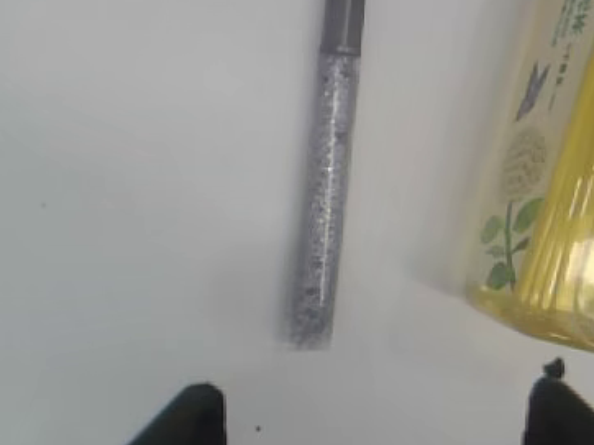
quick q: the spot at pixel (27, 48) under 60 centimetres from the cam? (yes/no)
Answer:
Yes
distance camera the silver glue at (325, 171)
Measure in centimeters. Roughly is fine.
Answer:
26 centimetres.
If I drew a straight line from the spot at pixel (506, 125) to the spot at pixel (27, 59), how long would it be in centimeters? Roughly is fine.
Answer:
About 16 centimetres apart.
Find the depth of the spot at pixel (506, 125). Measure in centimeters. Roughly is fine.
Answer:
Depth: 28 centimetres.
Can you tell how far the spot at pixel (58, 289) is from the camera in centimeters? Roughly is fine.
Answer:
It's 26 centimetres away.
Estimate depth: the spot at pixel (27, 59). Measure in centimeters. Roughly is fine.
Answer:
25 centimetres or so.
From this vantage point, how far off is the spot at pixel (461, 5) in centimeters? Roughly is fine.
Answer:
It's about 27 centimetres away.
